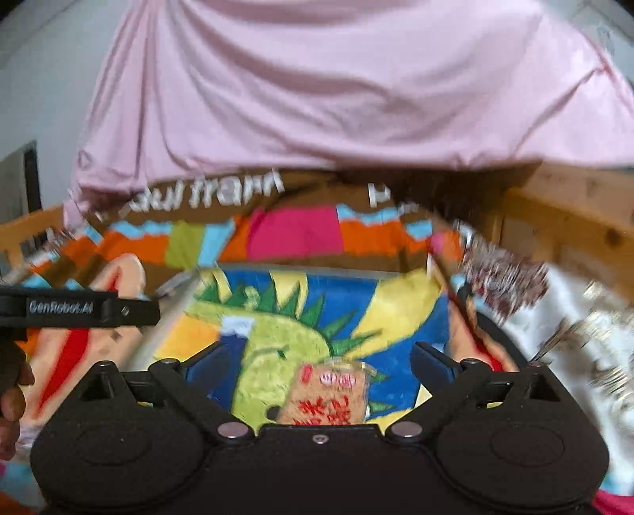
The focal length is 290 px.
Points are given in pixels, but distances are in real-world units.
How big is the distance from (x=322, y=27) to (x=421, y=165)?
38.6 cm

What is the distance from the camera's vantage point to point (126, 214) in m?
0.503

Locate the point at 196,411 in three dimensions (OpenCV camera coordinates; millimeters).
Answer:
(-30, 33, 61)

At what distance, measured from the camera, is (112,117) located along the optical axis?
634 millimetres

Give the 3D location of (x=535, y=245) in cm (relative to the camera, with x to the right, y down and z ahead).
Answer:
(37.2, -4.9, 41.2)

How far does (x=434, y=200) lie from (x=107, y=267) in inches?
29.29

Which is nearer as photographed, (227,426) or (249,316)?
(227,426)

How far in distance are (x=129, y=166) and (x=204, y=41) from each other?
0.412 m

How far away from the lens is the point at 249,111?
1.891ft

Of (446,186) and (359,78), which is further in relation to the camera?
(446,186)

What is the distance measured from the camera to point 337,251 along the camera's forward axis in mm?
440

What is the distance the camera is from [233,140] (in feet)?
1.953

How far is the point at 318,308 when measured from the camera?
389 mm

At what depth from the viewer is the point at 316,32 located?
0.491 metres

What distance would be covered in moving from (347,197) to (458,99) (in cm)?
28.4

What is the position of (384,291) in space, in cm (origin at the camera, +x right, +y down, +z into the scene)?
(8.5, 2.4, 38.8)

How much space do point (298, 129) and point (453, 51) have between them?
1.149ft

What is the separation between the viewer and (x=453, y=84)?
0.417 metres

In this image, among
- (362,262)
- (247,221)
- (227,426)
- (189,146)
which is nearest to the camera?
(227,426)

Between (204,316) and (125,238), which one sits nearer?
(204,316)

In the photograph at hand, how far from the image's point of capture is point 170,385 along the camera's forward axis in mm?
71

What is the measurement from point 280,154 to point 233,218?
0.599ft

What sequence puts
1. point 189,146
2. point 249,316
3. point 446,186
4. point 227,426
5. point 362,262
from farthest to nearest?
point 446,186
point 189,146
point 362,262
point 249,316
point 227,426
